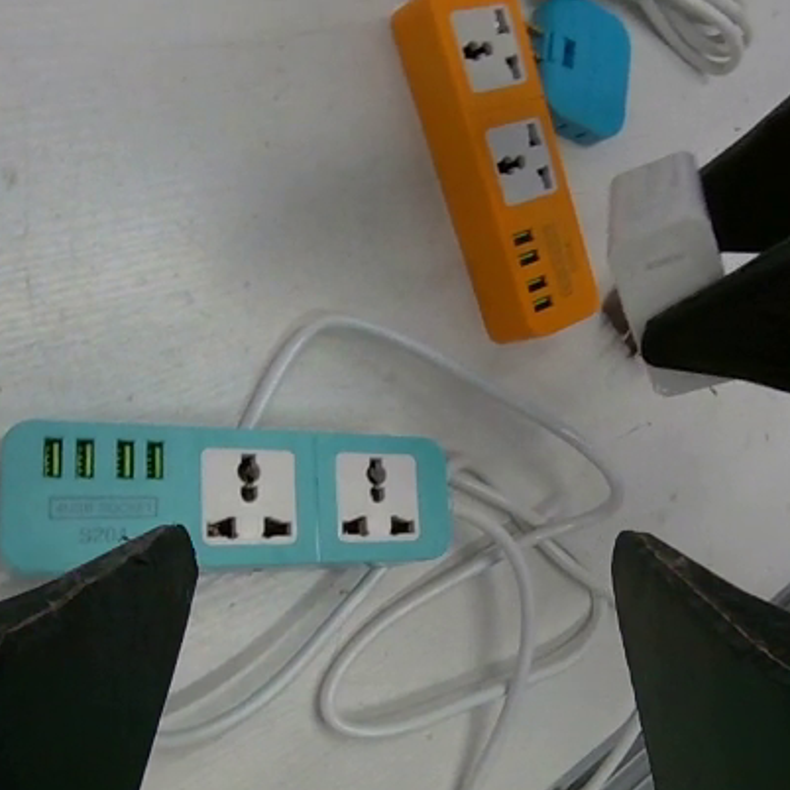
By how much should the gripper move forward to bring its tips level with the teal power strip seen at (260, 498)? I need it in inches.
The teal power strip seen at (260, 498) is 3.2 inches ahead.

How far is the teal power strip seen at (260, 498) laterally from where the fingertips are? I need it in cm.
For the teal power strip seen at (260, 498): 5.4 centimetres to the left.

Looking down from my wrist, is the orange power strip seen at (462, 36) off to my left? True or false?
False

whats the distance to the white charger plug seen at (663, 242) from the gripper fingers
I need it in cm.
About 11.9 centimetres straight-line.

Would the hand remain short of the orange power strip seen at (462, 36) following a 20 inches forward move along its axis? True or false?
False

